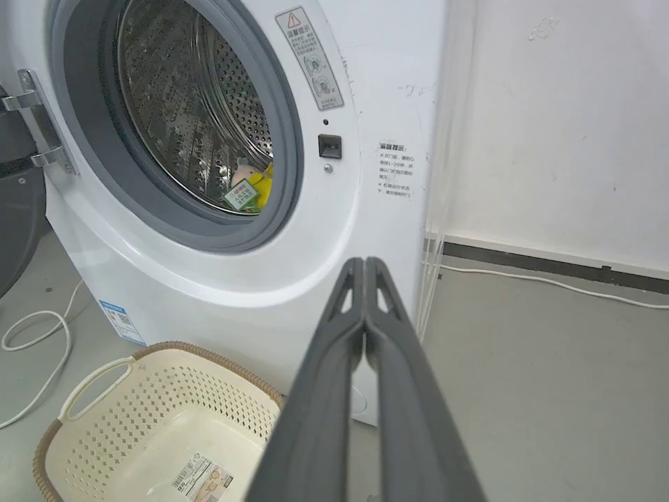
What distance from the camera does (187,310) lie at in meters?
0.563

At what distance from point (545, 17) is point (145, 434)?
3.321ft

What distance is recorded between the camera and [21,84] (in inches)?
17.24

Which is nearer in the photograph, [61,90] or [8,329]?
[61,90]

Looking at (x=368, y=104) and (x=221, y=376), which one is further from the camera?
(x=221, y=376)

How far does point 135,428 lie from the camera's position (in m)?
0.572

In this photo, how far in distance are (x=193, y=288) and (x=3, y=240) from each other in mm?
252

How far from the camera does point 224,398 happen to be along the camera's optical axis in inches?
22.65

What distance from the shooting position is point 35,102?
44.3cm

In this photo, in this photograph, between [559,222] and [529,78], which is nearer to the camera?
[529,78]

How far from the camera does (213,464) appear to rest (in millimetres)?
546

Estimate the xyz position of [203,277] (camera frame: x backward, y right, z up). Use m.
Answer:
(-0.527, -0.197, -0.040)

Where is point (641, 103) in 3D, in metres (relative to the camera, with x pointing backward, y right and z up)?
(-0.585, 0.574, 0.277)

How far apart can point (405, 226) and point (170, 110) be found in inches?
17.50

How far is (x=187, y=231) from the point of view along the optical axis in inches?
19.13

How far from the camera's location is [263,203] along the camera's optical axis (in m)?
0.574

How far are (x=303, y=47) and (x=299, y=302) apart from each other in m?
0.281

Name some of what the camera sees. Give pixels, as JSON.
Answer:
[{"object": "looped cord", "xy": [31, 335]}]
